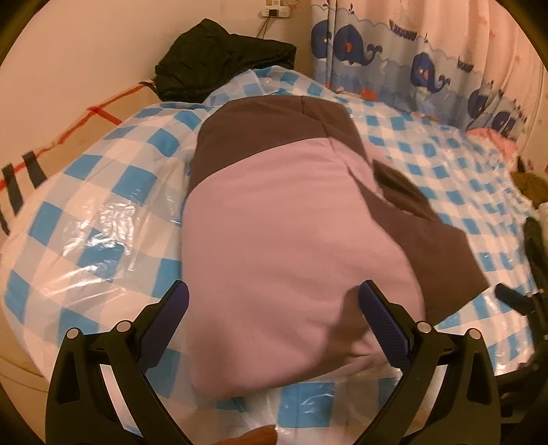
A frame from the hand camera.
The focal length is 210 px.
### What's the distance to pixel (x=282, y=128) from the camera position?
about 8.3 inches

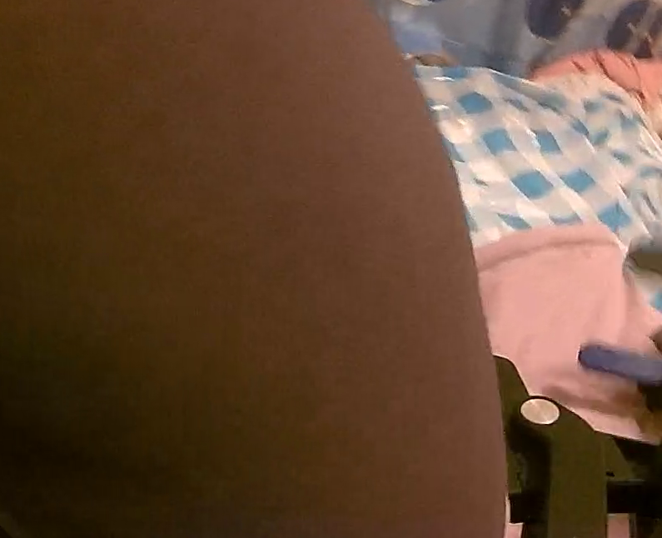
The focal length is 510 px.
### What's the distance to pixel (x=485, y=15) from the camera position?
about 46.2 inches

